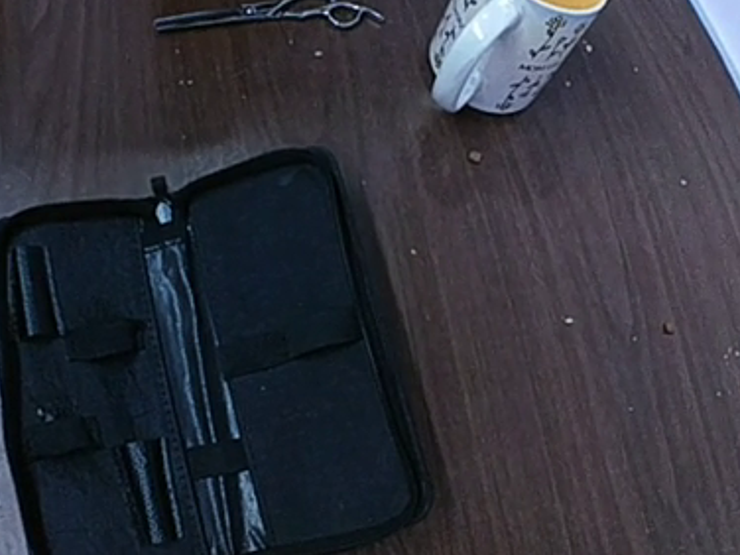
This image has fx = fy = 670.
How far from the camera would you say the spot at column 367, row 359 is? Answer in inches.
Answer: The spot at column 367, row 359 sits about 13.5 in away.
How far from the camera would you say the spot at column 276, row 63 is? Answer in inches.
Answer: The spot at column 276, row 63 sits about 17.5 in away.
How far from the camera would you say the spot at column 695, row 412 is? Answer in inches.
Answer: The spot at column 695, row 412 sits about 16.8 in away.
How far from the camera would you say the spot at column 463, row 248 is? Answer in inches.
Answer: The spot at column 463, row 248 sits about 16.7 in away.
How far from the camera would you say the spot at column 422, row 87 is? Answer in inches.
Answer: The spot at column 422, row 87 sits about 18.3 in away.
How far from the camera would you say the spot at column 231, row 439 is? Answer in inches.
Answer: The spot at column 231, row 439 sits about 13.4 in away.
